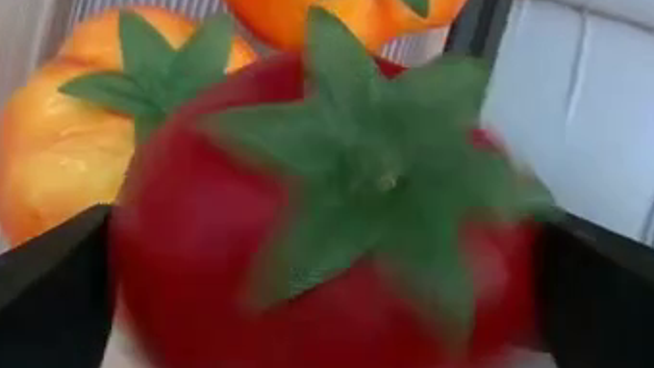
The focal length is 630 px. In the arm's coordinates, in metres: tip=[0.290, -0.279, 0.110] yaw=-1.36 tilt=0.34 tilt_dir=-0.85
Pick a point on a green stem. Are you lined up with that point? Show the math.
Green stem: at (326, 259)
Going straight down, the gripper lands at: (321, 235)
Error right in the picture ≈ -0.013 m
Error up in the picture ≈ 0.011 m, after correcting for the viewing angle (in raw pixels, the point is below the landing spot)
Picture right, in the arm's axes = (cos(yaw), sin(yaw)) = (cos(-1.36), sin(-1.36)) = (0.209, -0.978)
Picture up, in the arm's axes = (-sin(yaw), cos(yaw)) = (0.978, 0.209)
Move = error right · picture right + error up · picture up = -0.013 · (0.209, -0.978) + 0.011 · (0.978, 0.209) = (0.008, 0.015) m
Goal = tip + move = (0.290, -0.279) + (0.008, 0.015) = (0.298, -0.264) m
Distance to move = √(0.008² + 0.015²) = 0.017 m
Lined up (within 0.02 m)? 0.017 < 0.02, so yes
